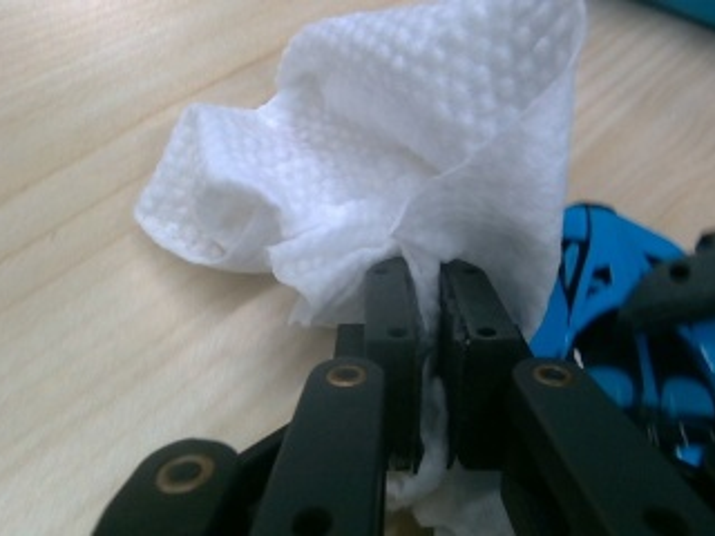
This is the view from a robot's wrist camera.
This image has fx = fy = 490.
Input: From pixel x=465, y=175, how far is the crumpled white wipe at x=405, y=146? Reply in plain English.
Output: My estimate is 1.8 cm.
Input: Say the depth of pixel x=682, y=286. Reply in plain English.
Output: 7.6 cm or so.
Input: Which has more distance from the camera: pixel x=530, y=490 or the car at x=664, y=360? Reply in plain English.
Output: The car at x=664, y=360, by depth.
Input: Find the depth of the crumpled white wipe at x=405, y=146. Reply in plain English.
Output: It's 9.6 cm away.
Input: Could you estimate how far pixel x=39, y=396 is from the camera? Reply in plain English.
Output: Estimated at 9.5 cm.
